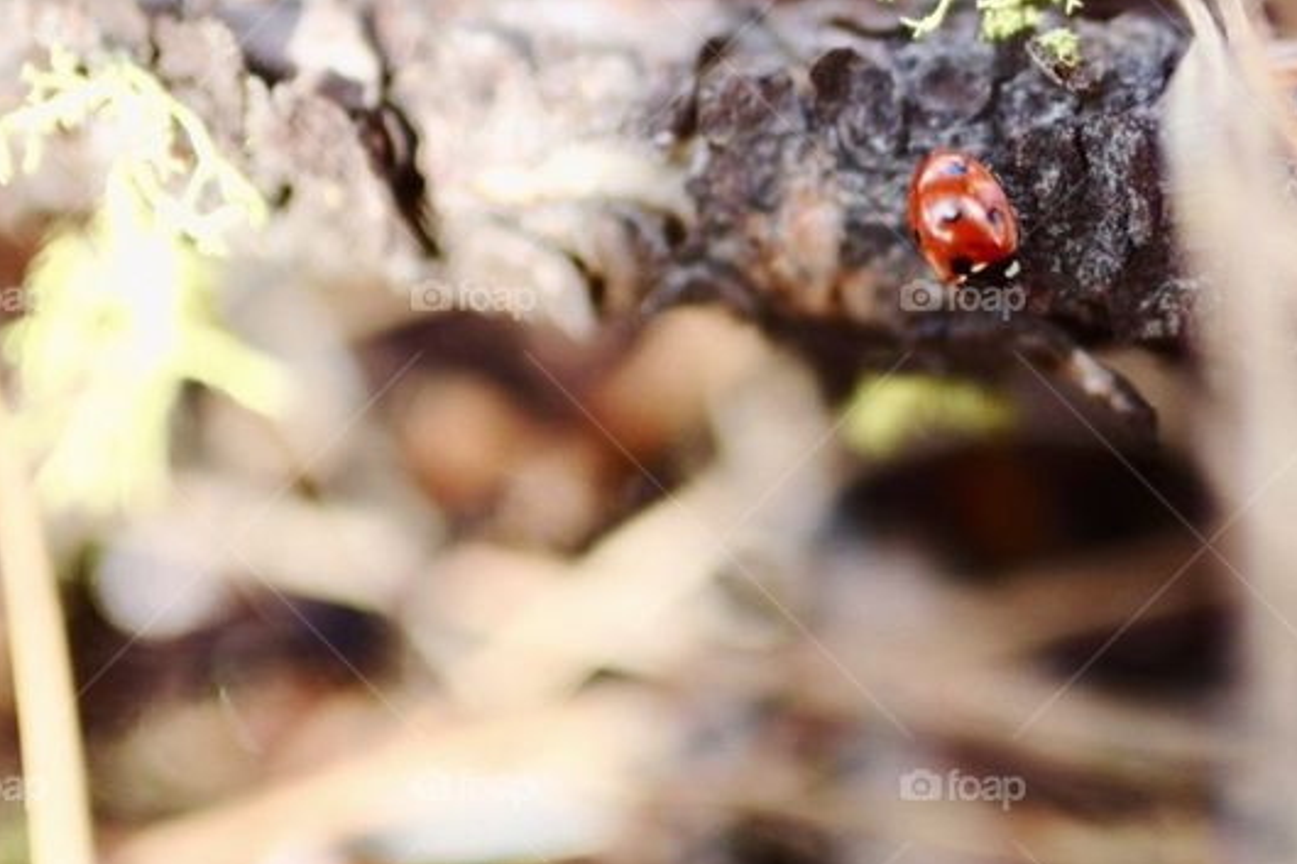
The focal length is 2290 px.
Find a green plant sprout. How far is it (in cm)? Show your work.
Position in the image: (123, 277)
Opposite edges: (111, 59), (135, 505)
Apparent size = √((135 - 111)² + (505 - 59)²) = 447 px
Real size ≈ 2.0 cm
Distance from the camera = focal length · real size / apparent size = 2290 · 2.0 / 447 = 10.2 cm
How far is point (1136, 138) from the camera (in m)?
0.081
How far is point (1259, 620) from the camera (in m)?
0.104
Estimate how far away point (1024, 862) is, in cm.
10.3
